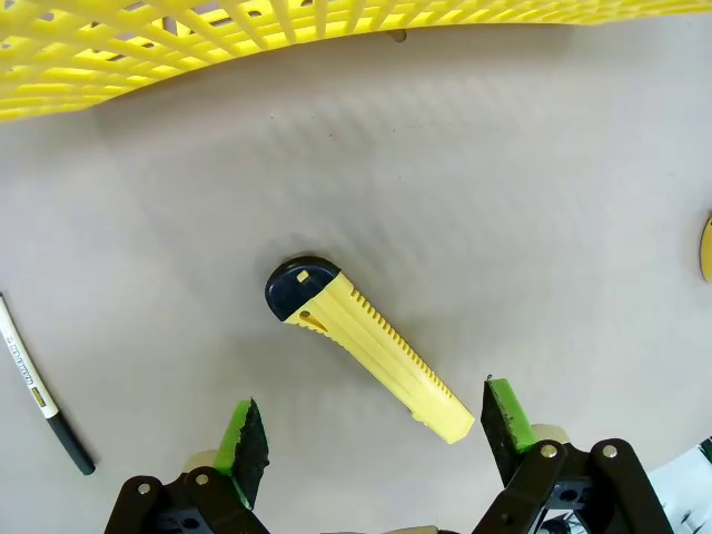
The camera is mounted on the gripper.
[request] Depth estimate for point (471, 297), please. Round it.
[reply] I'd say 8 inches.
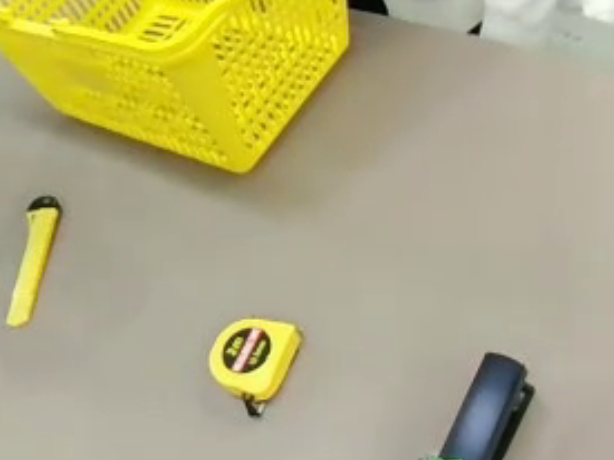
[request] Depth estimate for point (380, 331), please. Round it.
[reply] I'd say 24 inches.
